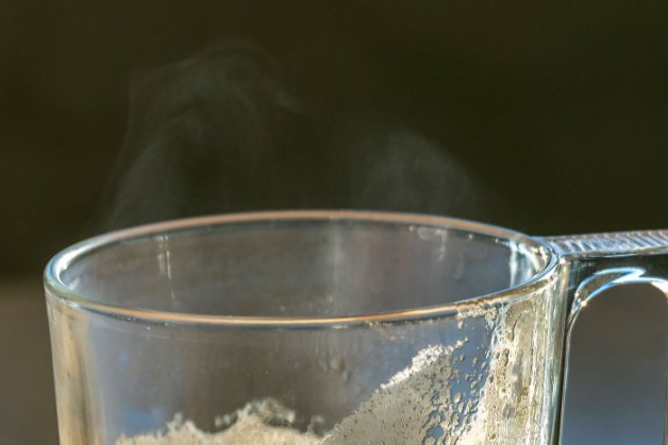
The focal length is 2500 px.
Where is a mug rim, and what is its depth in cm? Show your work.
Position in the image: (304, 216)
Opposite edges: (44, 277), (557, 261)
Size in pixels = sqrt((557 - 44)**2 + (277 - 261)**2) = 513 px
Actual size ~ 7.6 cm
Depth = focal length * actual size / size in pixels = 2500 * 7.6 / 513 = 37.0 cm
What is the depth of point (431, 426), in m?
0.355
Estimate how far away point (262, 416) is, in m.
0.382
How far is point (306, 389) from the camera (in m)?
0.370
